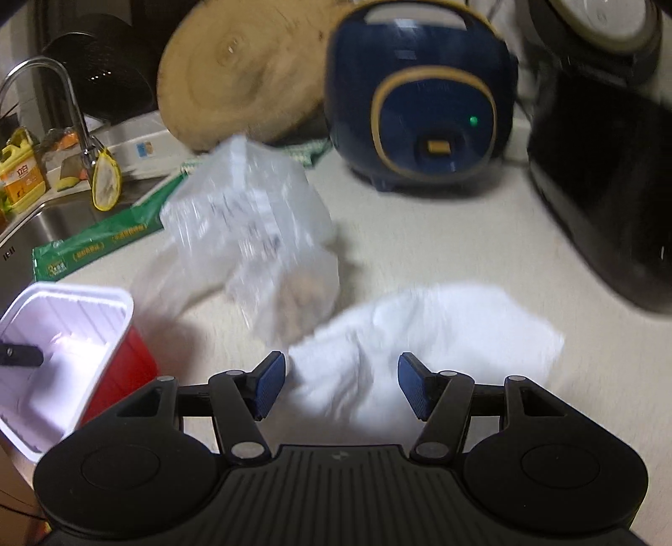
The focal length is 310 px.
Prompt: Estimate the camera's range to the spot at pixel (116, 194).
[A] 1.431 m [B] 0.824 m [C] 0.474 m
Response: C

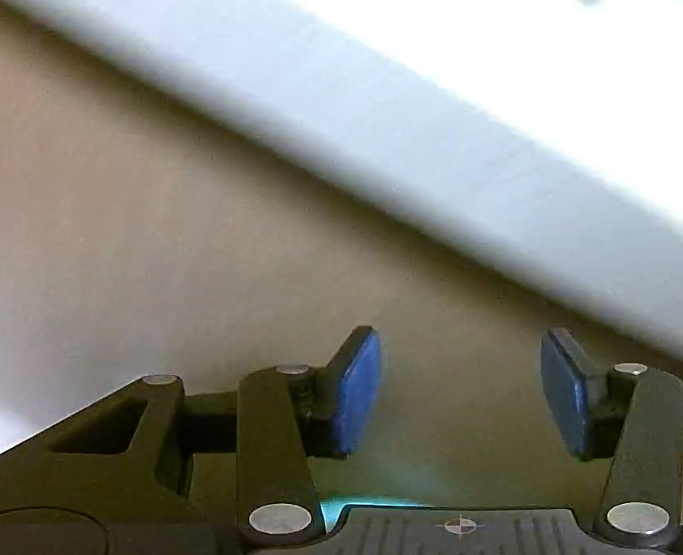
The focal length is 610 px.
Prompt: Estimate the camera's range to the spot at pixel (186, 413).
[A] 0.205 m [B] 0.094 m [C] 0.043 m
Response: B

